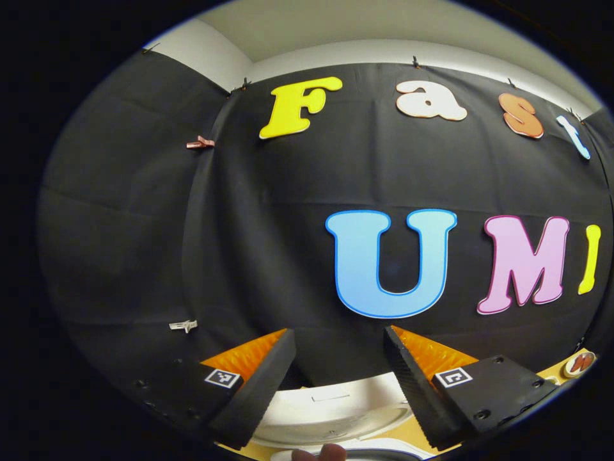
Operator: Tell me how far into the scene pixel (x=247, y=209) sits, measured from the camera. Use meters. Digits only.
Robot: 0.600
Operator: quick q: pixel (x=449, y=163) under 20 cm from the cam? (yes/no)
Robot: No.
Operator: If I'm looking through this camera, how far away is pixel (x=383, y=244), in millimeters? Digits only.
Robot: 456
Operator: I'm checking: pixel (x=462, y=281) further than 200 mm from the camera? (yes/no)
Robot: Yes.
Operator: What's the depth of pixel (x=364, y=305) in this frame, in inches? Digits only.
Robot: 17.8
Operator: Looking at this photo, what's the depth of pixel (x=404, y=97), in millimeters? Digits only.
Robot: 471
